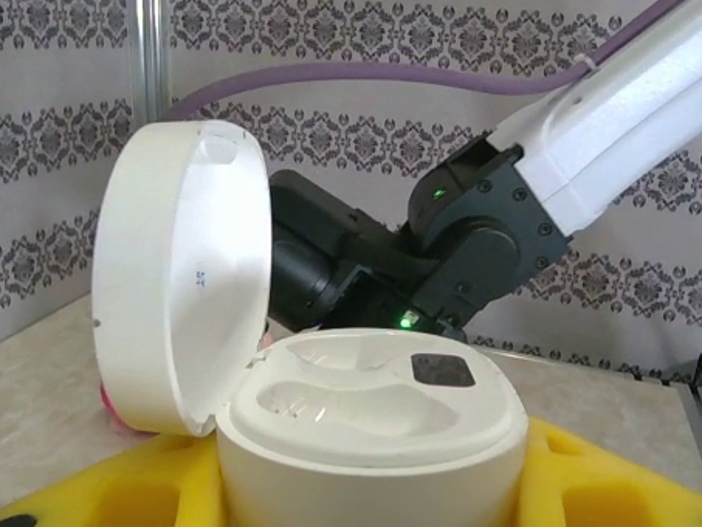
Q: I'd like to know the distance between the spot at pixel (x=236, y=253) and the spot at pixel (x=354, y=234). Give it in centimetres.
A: 20.4 centimetres
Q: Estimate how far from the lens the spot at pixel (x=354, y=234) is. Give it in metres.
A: 0.301 metres
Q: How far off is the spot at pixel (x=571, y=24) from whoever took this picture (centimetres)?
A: 64.1 centimetres
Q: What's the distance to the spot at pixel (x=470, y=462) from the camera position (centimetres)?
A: 6.5 centimetres
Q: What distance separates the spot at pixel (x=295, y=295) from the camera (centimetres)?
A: 30.7 centimetres
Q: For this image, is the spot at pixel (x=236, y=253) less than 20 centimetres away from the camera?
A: Yes
